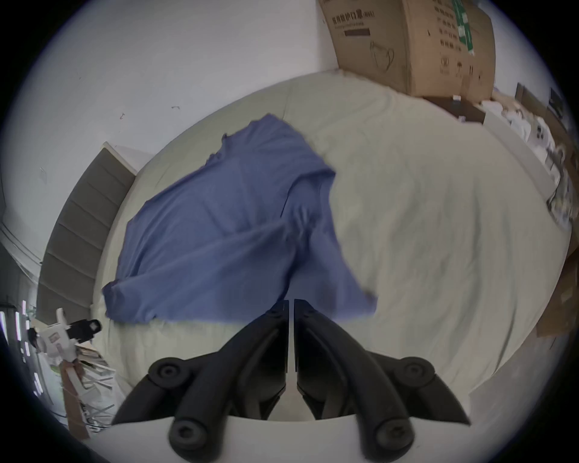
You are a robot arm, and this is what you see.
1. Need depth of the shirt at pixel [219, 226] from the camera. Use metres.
0.262
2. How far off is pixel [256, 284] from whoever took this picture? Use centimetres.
19.6
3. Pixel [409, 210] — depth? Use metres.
0.178
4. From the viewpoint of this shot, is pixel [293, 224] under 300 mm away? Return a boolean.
true
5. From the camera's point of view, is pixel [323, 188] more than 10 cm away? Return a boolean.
true
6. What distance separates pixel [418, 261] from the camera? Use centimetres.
15.0
